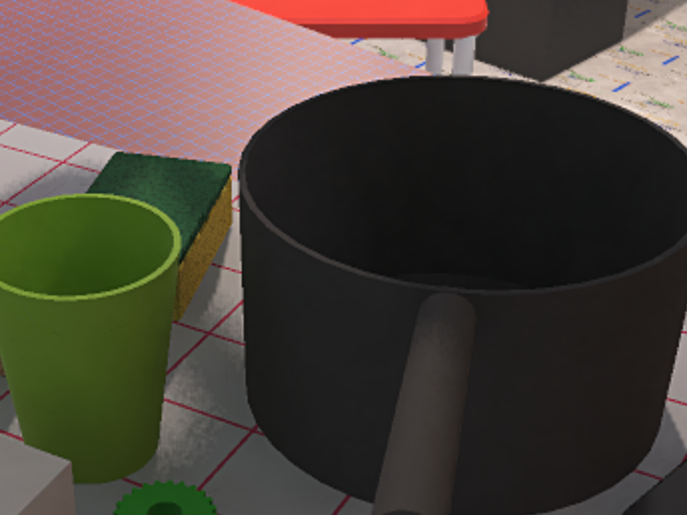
### Tell me whether the pot at [464, 224] is closer to the camera than the cup at [84, 344].
no

### What is the depth value of point [246, 160]? Give it in centimeters.
65.0cm

### How long would a straight line from point [632, 200] to point [10, 270] be? Give it in centimeters.
29.3cm

### How far is the cup at [84, 344] to the pot at [464, 224]? Give it in centimeters.
25.6cm

### What's the camera depth reading for point [504, 138]? Give it in centimeters.
74.2cm

### What distance separates point [382, 88] from the camera? Give it in centimeters.
72.6cm

### depth of point [10, 270]
Give it in centimeters.
63.0cm

### If I'm looking through this camera, how far away is point [78, 412]? Give it in centimeters.
60.5cm

